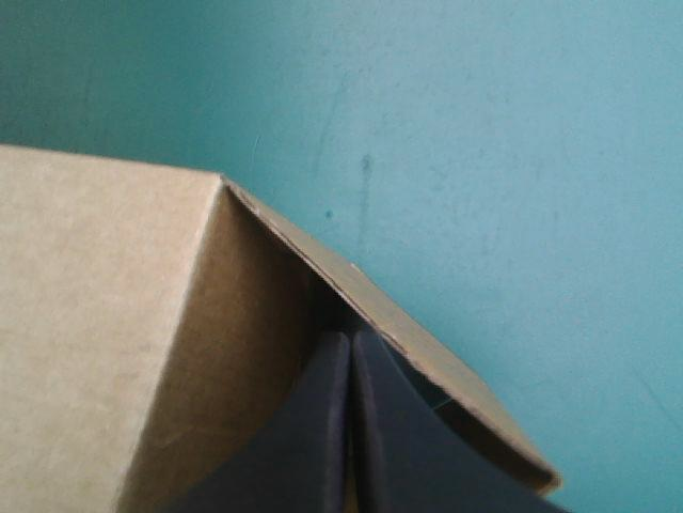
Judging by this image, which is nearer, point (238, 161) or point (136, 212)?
point (136, 212)

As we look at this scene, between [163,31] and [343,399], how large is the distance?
0.329 metres

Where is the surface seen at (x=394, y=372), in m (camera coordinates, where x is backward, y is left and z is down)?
(-0.098, -0.010, 0.026)

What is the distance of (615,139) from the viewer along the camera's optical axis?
300 millimetres

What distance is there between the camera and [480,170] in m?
0.309

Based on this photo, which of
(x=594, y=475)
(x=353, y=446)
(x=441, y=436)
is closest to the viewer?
(x=441, y=436)

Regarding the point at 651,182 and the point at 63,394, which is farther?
the point at 651,182

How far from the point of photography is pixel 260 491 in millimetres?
63

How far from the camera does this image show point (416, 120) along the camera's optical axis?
319 millimetres

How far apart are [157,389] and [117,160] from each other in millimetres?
55

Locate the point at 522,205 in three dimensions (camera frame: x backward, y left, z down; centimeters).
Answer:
(-30.2, -10.4, -1.5)

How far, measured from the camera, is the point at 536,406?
285mm

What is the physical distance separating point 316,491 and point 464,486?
0.018 meters

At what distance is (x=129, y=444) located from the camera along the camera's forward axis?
10.9 centimetres

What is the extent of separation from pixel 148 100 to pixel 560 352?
29.4 cm

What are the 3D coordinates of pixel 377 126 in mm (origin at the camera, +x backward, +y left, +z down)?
(-322, -23, -64)

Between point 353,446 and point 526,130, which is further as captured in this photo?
point 526,130

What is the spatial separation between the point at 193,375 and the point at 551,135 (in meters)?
0.253

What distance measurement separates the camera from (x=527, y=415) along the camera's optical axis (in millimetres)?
285

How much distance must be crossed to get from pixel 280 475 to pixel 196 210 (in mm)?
70

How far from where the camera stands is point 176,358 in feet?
0.385

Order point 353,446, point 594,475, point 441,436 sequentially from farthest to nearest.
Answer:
point 594,475 → point 353,446 → point 441,436

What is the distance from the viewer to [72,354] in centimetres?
11.5
